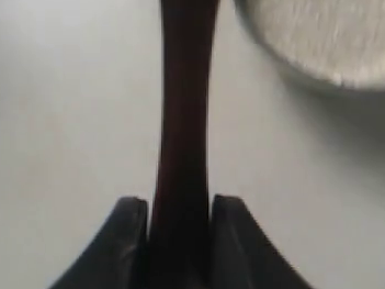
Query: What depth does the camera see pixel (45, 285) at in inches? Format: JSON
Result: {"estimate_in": 12.1}
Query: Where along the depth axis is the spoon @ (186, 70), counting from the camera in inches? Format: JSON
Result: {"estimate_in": 3.4}
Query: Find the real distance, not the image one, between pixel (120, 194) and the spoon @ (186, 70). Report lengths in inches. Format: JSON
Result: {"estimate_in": 9.0}
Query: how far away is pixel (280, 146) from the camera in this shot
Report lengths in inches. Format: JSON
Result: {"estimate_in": 12.0}
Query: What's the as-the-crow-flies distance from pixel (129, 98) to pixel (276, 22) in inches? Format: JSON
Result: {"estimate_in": 3.9}
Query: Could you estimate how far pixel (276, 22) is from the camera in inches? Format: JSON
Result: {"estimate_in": 10.6}
